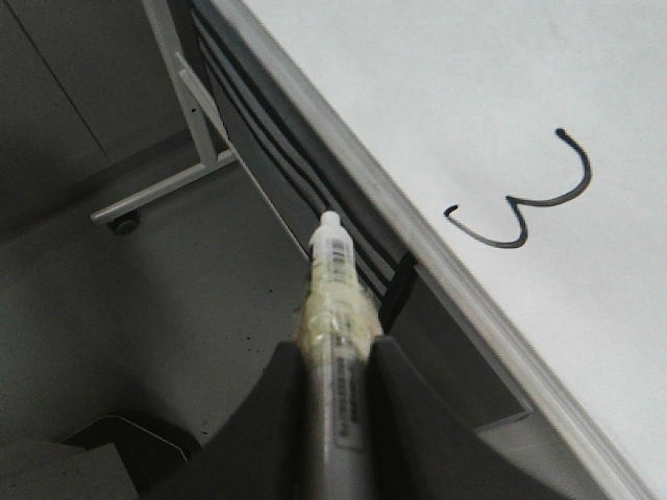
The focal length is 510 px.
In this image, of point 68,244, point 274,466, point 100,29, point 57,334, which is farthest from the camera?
point 68,244

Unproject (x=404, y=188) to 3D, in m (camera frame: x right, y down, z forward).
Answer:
(0.039, -0.030, 0.295)

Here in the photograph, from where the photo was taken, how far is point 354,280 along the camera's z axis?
143 mm

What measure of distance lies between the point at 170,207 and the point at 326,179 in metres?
0.843

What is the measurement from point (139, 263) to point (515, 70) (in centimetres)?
106.7

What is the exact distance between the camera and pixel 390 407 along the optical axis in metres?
0.086

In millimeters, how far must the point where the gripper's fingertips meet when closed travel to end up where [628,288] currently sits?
165

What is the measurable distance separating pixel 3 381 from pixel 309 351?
3.823 feet

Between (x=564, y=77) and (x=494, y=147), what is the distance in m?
0.043

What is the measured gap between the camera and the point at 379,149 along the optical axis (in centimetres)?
30.2

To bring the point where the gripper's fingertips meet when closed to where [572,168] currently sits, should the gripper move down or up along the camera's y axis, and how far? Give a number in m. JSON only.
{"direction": "up", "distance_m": 0.064}

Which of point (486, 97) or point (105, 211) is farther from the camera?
point (105, 211)

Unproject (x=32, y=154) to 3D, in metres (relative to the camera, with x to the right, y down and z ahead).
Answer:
(-0.586, -0.162, 0.989)

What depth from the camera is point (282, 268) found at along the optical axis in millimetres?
1164

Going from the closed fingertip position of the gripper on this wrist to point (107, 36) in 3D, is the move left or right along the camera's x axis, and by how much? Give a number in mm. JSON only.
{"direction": "left", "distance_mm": 378}

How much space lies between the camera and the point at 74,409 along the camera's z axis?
102.0cm

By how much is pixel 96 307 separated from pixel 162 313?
0.140 meters

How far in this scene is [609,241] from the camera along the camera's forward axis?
0.226 metres

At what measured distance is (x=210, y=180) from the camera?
4.108 feet

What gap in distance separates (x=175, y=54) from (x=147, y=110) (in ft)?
0.796

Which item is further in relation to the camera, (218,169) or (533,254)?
(218,169)

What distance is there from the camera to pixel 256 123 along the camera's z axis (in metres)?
0.551

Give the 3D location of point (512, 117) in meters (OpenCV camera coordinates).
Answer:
(0.084, -0.058, 0.246)

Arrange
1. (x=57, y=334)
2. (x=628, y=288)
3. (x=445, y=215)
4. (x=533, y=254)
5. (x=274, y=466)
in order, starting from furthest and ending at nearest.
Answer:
(x=57, y=334) → (x=445, y=215) → (x=533, y=254) → (x=628, y=288) → (x=274, y=466)

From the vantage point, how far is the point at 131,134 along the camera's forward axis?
3.545ft

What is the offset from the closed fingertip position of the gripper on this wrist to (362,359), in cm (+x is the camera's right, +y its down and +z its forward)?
(0.5, -0.5, -0.4)

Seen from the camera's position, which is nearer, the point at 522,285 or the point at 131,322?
the point at 522,285
